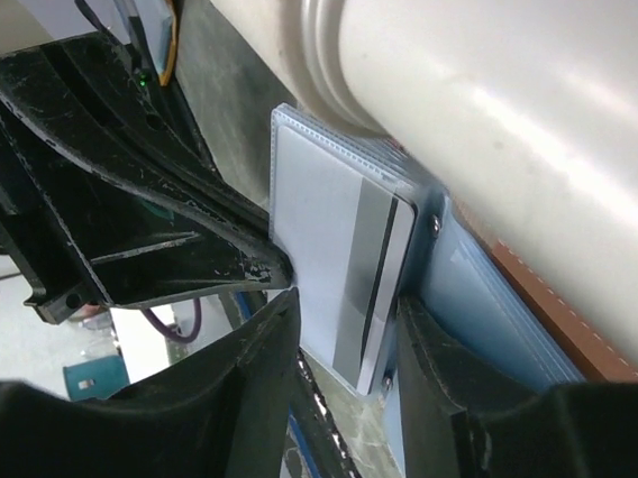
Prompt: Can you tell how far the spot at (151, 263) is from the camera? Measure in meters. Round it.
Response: 0.20 m

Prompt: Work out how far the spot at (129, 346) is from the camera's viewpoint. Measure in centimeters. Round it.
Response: 274 cm

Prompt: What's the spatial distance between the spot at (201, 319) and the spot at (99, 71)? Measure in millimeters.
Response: 378 mm

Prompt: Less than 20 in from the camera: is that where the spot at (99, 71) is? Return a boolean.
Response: True

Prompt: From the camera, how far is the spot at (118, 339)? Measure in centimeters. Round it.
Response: 288 cm

